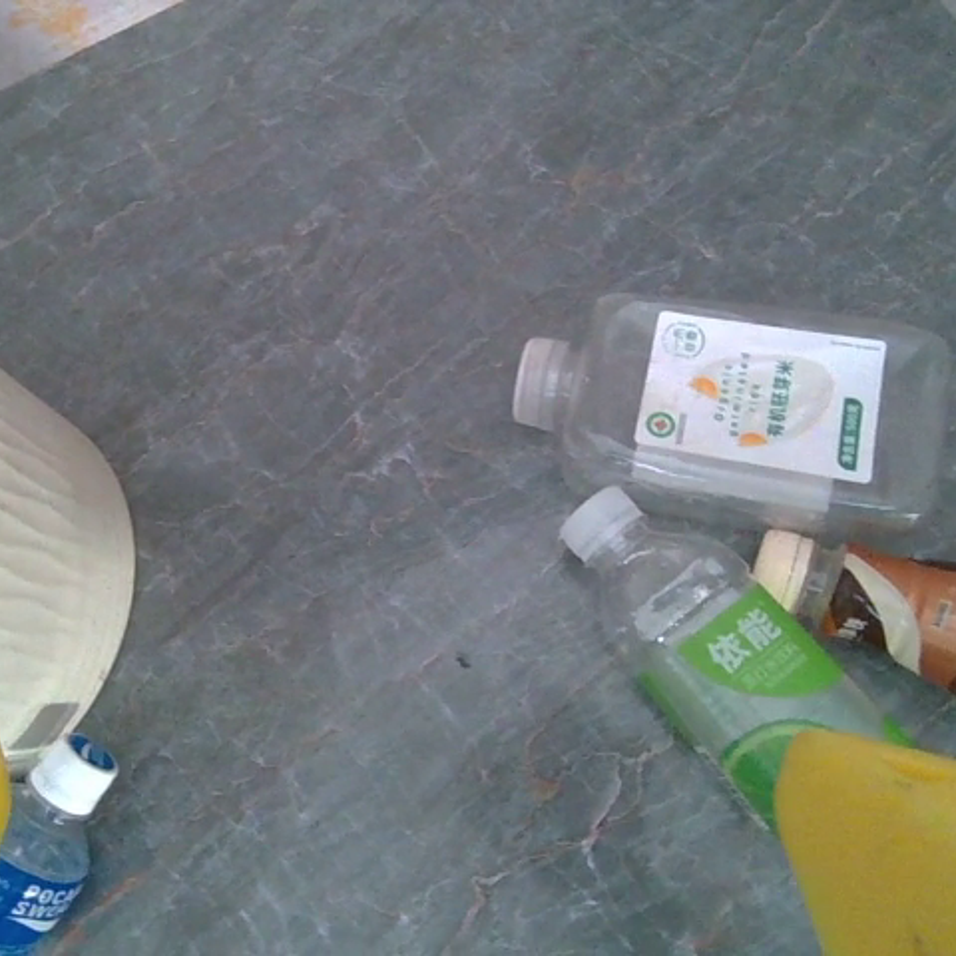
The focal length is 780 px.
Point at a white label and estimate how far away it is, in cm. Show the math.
Position in the image: (769, 397)
Endpoints: (647, 381), (879, 413)
Span in pixels = √((879 − 647)² + (413 − 381)²) = 234 px
Physical span ≈ 8.6 cm
Distance from the camera = focal length × physical span / span in pixels = 780 × 8.6 / 234 = 28.7 cm
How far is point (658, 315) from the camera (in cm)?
32.4
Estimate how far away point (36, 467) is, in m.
0.32
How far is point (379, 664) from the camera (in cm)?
35.7
